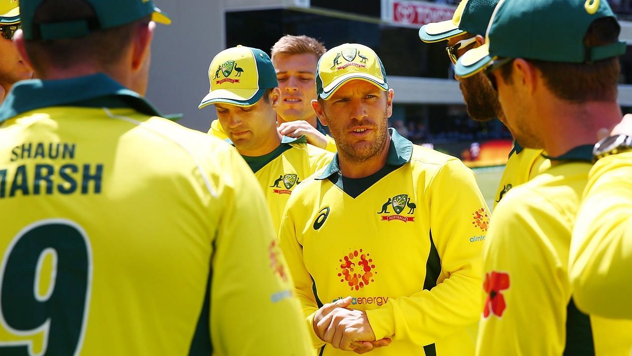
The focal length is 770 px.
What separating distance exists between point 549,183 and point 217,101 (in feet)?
9.58

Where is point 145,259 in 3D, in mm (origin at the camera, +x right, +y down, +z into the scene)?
(-354, 168, 1617)

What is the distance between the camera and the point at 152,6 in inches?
72.4

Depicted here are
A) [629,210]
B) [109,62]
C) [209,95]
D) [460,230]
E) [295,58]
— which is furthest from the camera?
[295,58]

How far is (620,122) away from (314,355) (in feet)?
2.90

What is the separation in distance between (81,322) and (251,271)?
37 cm

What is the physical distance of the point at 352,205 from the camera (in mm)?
3275

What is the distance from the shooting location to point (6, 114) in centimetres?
176

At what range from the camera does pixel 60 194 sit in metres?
1.64

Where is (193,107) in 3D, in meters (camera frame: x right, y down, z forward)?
(-4.08, -2.36, 26.00)

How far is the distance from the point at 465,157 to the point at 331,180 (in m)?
27.4

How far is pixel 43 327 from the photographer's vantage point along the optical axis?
162cm

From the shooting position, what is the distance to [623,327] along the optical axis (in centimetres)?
170

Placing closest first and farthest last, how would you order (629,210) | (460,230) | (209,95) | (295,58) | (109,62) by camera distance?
(629,210) → (109,62) → (460,230) → (209,95) → (295,58)

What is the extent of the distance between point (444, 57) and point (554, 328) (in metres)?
35.3

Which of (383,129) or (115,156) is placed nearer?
(115,156)

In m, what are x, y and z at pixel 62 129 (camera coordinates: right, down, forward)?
(-0.55, -0.10, 1.69)

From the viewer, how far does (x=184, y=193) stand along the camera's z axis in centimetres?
165

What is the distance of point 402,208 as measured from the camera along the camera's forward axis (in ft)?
10.5

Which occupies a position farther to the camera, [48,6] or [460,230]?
[460,230]

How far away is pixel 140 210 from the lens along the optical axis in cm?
163

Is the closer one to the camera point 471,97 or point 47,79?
point 47,79

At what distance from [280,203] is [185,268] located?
2.63 m
